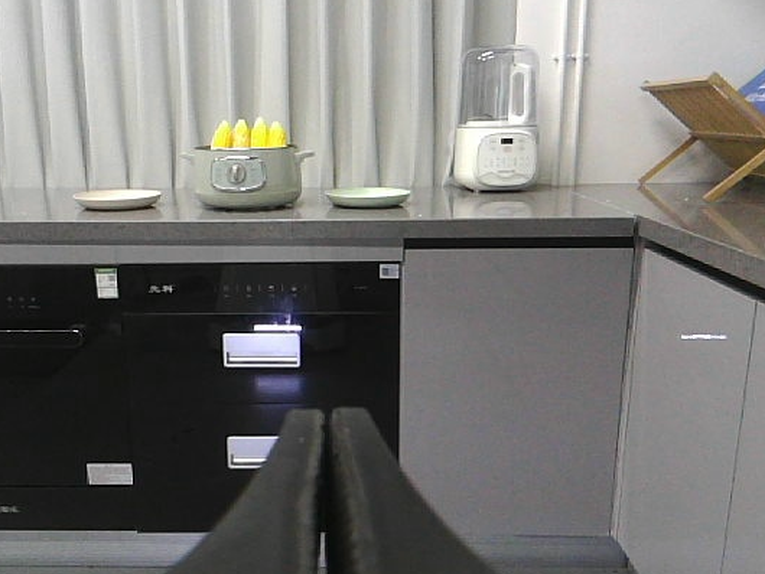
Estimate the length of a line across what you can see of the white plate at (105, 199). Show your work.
Physical span ~ 17.8 cm
Endpoints: (75, 199), (158, 199)
Span in pixels = 158 - 75 = 83 px
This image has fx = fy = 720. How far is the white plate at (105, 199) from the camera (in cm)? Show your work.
Depth = focal length * physical span / span in pixels = 720 * 17.8 / 83 = 154.4 cm
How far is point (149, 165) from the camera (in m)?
2.056
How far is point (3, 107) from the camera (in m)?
2.042
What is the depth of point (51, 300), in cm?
150.9
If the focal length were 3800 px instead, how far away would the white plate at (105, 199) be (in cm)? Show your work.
Depth = focal length * physical span / span in pixels = 3800 * 17.8 / 83 = 814.9 cm
